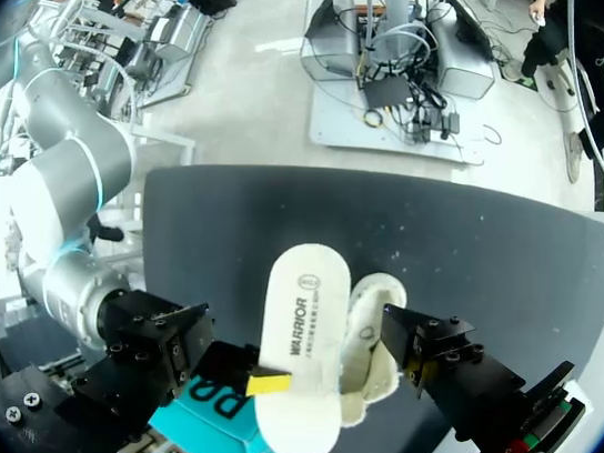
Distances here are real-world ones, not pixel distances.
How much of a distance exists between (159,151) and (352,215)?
60.71 inches

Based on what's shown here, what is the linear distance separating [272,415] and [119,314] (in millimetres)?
171

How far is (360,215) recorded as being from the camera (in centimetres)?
32.0

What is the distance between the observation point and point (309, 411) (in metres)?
0.170

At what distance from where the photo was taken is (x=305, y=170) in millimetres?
343

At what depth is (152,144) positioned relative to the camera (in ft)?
4.141

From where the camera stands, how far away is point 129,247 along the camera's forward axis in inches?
42.14

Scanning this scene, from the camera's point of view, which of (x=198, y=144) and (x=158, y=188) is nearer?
(x=158, y=188)

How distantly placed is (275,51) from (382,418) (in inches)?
64.51

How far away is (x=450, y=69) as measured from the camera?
23.20 inches

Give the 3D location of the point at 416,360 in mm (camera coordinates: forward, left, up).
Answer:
(69, -43, -49)

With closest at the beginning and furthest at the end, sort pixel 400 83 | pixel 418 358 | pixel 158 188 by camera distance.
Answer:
pixel 418 358 < pixel 158 188 < pixel 400 83

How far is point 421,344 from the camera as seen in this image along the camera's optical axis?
67mm

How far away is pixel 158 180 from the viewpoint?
0.458 metres

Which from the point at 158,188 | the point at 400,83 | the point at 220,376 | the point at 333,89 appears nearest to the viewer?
the point at 220,376

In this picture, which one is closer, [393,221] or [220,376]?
[220,376]

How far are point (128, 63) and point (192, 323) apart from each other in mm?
2261

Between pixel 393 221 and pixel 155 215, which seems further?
pixel 155 215

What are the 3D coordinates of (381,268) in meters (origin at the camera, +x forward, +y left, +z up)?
(0.315, -0.112, -0.059)

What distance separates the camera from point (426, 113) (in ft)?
2.585

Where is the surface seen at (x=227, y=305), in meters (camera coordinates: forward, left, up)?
(0.410, 0.141, -0.150)

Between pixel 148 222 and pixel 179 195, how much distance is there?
137 millimetres

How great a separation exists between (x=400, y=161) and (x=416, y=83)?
14.55 inches
